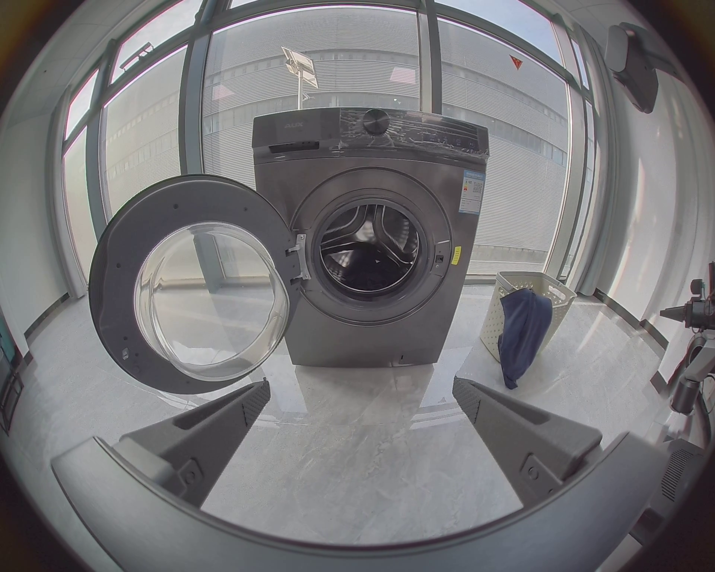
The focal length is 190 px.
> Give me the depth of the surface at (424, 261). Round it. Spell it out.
fifty-two centimetres
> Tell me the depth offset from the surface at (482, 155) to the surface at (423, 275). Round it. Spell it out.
eighteen centimetres
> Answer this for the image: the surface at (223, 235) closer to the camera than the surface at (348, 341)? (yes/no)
yes
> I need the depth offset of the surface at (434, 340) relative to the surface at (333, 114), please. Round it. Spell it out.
thirty-two centimetres
